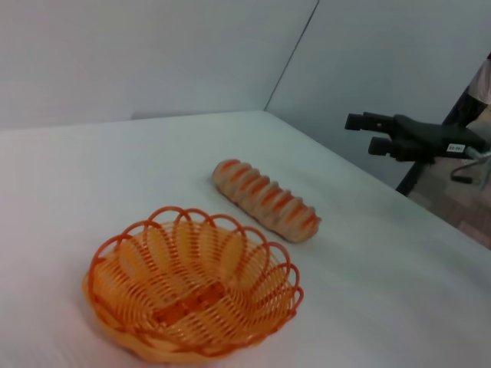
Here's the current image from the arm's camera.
Input: How much length does the long bread at <266, 199> have? In inches, please.
Output: About 5 in.
Input: Please compare the long bread at <266, 199> and the basket at <192, 290> and say which is nearer to the camera.
Output: The basket.
